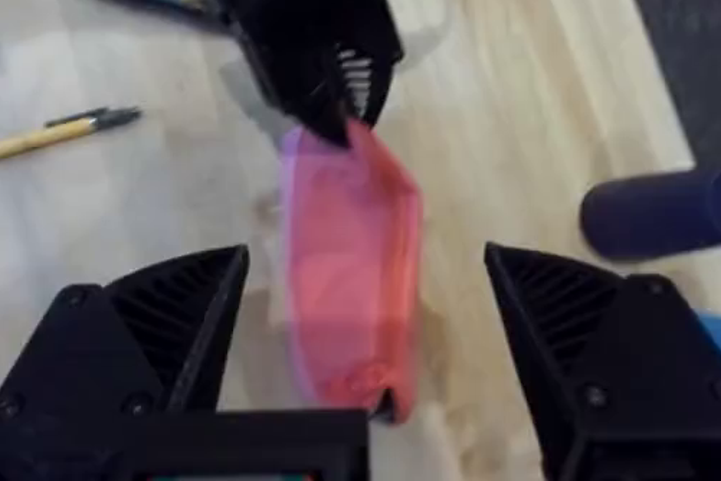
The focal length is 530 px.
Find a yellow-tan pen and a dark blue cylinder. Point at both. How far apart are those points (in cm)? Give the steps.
Yellow-tan pen: at (89, 121), depth ≈ 37.7 cm
Dark blue cylinder: at (668, 213), depth ≈ 38.1 cm
Gap in the image plane ≈ 42.2 cm
Depth gap = 38.1 − 37.7 = 0.4 cm
Total distance = √(gap in the image plane² + depth gap²) = √(42.2² + 0.4²) = 42.2 cm
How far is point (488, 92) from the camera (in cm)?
46.1
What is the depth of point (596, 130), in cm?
48.0
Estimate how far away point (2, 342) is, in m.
0.357
